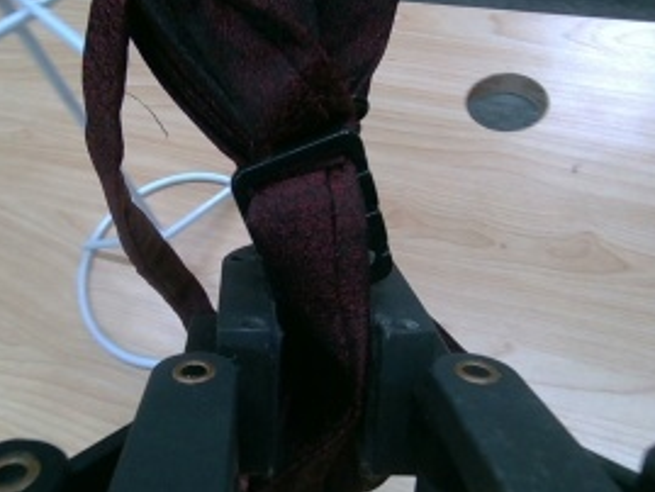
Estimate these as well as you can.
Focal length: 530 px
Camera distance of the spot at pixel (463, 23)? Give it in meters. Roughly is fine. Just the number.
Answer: 0.40
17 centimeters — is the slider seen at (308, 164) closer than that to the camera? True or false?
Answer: true
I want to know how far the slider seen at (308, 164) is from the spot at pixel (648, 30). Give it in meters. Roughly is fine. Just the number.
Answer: 0.38
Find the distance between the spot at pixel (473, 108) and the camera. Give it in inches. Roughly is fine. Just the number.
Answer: 14
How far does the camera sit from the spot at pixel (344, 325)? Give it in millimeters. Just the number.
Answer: 80
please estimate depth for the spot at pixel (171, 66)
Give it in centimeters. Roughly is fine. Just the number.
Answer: 8
